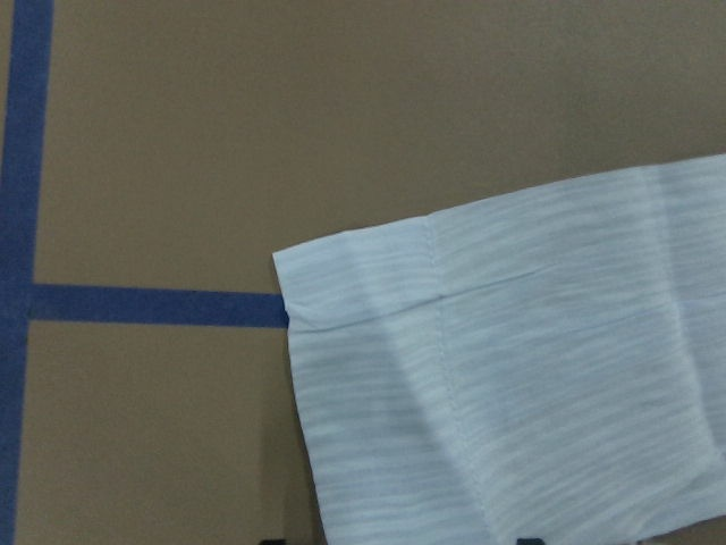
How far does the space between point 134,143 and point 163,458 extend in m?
0.090

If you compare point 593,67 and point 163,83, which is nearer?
point 163,83

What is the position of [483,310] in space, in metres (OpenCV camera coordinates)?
(0.039, 0.011, 0.170)

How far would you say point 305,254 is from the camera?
0.159m

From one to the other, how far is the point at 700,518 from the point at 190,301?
18.6cm

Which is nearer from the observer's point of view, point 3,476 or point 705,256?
point 3,476

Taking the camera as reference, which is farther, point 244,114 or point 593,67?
point 593,67

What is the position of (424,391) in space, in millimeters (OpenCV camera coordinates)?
(19, 36, 164)

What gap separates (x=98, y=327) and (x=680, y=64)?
21.5cm

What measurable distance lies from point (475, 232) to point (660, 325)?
74 mm

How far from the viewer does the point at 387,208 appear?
0.166m

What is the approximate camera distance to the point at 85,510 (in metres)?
0.144

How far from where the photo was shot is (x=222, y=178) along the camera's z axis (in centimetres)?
15.6

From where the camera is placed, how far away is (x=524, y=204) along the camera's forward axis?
0.574 feet

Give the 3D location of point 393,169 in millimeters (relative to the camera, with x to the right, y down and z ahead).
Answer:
(9, -33, 167)

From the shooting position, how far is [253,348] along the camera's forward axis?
0.156 meters

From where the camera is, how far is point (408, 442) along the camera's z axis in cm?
16.2

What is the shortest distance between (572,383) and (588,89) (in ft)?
0.331

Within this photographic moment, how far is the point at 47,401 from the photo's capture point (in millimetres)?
143

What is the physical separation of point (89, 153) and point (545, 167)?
0.465ft

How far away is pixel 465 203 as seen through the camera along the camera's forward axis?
17.1 centimetres
